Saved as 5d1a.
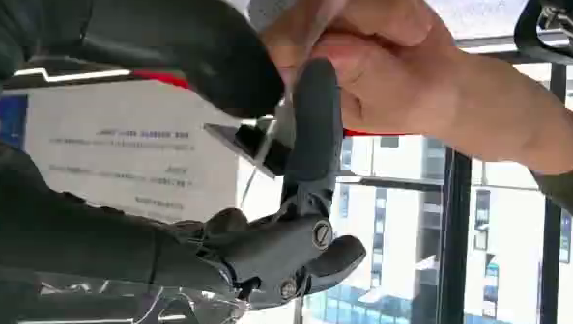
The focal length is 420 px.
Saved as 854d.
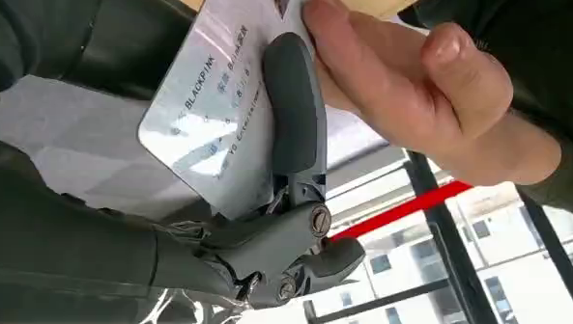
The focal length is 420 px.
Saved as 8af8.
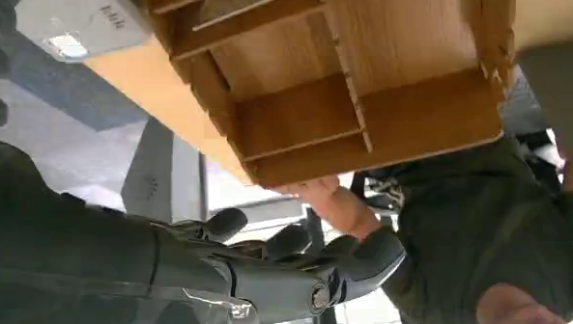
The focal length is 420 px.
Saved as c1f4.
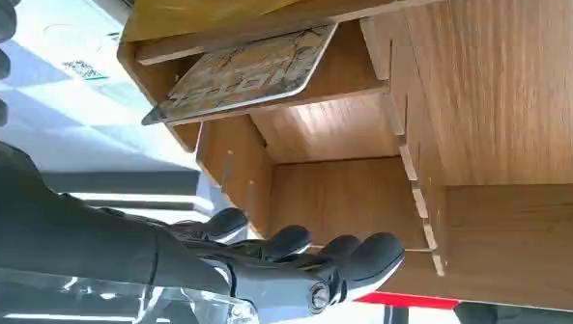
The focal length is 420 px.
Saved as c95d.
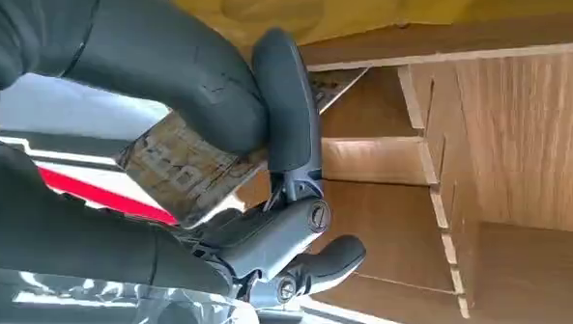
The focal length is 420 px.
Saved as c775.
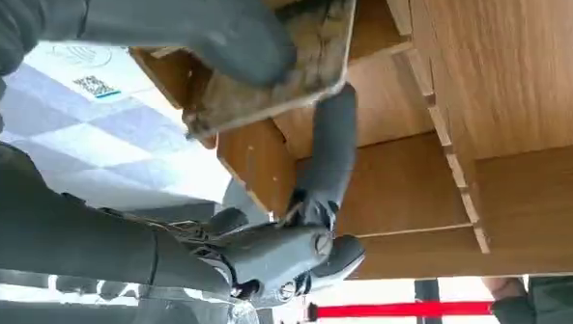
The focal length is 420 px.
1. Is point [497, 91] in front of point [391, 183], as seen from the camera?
Yes
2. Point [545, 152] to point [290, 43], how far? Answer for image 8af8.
0.96 meters
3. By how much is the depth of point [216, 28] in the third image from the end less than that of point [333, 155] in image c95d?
0.08 meters
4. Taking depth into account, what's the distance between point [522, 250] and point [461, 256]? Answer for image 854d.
0.39 meters
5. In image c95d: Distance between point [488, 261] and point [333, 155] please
0.10 meters
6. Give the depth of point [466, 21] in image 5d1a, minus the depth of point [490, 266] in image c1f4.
2.17 meters
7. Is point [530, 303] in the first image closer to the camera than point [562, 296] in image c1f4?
No
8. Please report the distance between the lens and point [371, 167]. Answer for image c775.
0.23 meters
